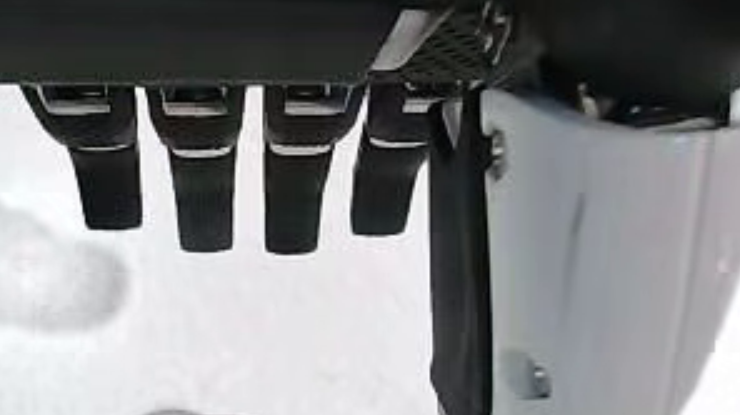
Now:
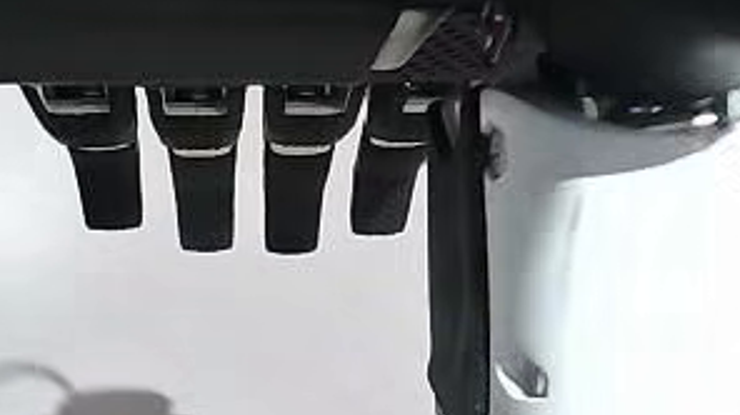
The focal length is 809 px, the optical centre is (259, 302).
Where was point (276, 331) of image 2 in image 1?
[284, 325]
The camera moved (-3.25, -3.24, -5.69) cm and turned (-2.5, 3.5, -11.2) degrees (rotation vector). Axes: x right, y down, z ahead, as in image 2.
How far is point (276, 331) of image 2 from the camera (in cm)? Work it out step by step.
Match in image 1: (284, 325)
Lens distortion: small
With the camera's turn undone = (284, 325) rotated by (2.5, -3.5, 11.2) degrees = (233, 290)
Disparity in x = 233 − 276 = -43 px
Pixels from centre = 233 − 259 = -26 px
Depth = (focal length × move right − pixels from centre × move ahead) ÷ disparity = (809 × (-3.25) − (-26) × (-5.69)) ÷ (-43) = (-2629.25 − 147.94) ÷ (-43) = -2777.19 ÷ (-43) = 64.6 cm
